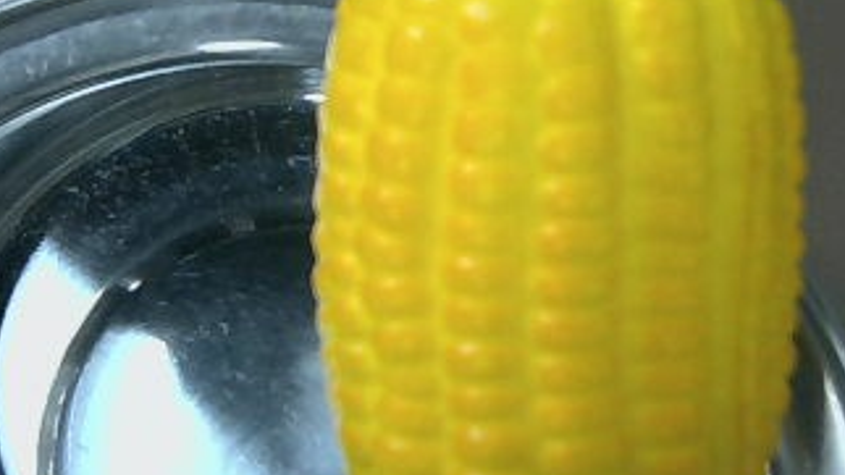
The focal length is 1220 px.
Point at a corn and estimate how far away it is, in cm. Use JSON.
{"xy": [560, 232], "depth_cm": 11.5}
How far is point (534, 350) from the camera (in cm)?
11.6
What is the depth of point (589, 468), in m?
0.118
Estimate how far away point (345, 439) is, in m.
0.132
